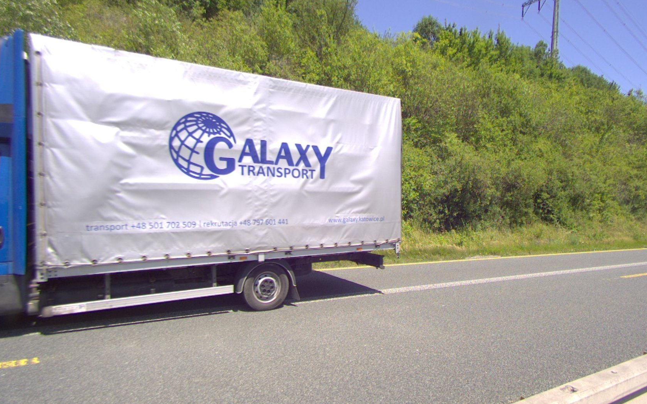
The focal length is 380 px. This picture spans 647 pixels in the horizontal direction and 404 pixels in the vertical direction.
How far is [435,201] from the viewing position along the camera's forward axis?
686cm

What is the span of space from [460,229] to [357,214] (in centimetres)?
1176

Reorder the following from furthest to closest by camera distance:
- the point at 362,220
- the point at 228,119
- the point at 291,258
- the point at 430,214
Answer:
1. the point at 430,214
2. the point at 362,220
3. the point at 291,258
4. the point at 228,119

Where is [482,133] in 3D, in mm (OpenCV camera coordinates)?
(8435, -3504, 20054)

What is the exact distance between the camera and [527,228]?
62.2 ft

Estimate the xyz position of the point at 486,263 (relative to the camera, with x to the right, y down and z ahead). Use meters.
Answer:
(4.47, 1.63, 10.27)

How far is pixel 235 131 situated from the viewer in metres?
5.09

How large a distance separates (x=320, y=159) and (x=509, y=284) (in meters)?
4.81

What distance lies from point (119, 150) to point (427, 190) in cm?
477

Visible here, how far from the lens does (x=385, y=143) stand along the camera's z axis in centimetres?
632

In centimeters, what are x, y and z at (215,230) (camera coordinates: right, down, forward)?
(-138, 36, 495)

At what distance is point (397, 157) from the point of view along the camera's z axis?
6385 mm

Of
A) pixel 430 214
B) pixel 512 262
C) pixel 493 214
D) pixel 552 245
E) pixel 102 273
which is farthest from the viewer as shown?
pixel 493 214

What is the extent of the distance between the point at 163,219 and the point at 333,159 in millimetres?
2524

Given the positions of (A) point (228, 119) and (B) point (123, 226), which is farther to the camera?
(A) point (228, 119)

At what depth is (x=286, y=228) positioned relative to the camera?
5.48 meters

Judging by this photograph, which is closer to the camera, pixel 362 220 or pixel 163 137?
pixel 163 137

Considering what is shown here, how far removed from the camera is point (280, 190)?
5.42 m

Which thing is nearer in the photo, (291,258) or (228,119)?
(228,119)

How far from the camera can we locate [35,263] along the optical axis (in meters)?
4.18

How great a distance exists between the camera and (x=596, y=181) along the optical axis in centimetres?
2266

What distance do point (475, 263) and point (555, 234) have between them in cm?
1105

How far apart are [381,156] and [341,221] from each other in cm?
129
